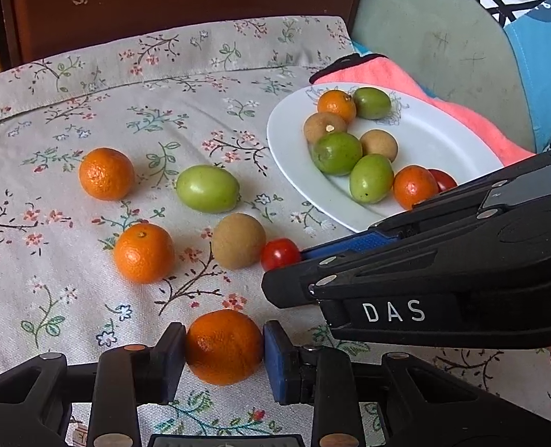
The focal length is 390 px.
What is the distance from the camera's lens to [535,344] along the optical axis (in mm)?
61

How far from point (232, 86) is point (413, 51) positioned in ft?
0.918

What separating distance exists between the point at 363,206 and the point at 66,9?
312 mm

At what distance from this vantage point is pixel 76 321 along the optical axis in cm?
16.0

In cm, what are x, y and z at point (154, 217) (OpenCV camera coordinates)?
(-6.9, -0.4, 21.4)

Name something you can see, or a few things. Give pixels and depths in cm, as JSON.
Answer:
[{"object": "floral cloth", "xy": [20, 150], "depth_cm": 23.7}, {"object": "brown round fruit", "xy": [238, 240], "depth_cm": 18.7}, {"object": "green fruit", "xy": [207, 188], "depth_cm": 21.0}, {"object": "orange mandarin", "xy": [223, 363], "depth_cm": 13.4}]

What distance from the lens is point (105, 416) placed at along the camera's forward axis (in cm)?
6.2

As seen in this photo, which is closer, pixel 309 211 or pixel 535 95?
pixel 309 211

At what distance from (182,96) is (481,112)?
13.84 inches

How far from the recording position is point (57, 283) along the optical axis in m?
0.172

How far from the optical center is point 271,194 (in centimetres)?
24.4

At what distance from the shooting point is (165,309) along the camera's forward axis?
176 mm

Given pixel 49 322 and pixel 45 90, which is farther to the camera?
pixel 45 90

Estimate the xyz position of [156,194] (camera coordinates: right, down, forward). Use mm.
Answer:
(-72, -18, 227)

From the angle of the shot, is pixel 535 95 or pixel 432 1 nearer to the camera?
pixel 535 95

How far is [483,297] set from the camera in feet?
0.225

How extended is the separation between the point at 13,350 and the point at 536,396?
283 millimetres

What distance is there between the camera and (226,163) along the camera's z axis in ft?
0.846
